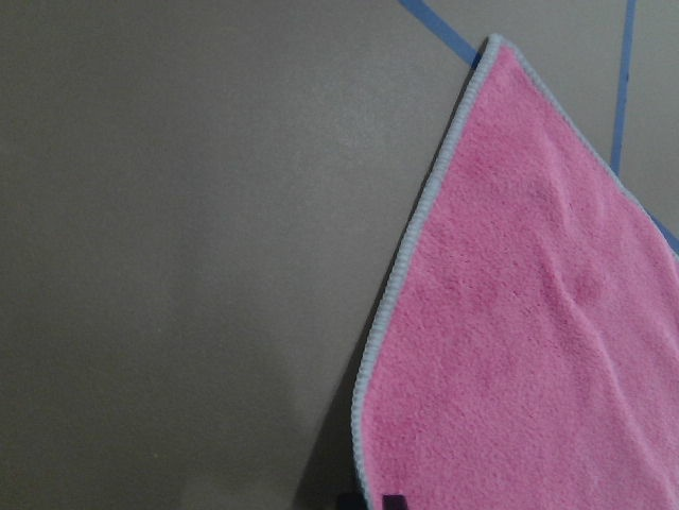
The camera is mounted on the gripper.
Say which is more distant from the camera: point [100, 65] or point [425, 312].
Point [425, 312]
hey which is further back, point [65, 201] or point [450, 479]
Point [450, 479]
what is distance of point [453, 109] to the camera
22.4 cm
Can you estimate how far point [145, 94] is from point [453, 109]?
13.5 cm
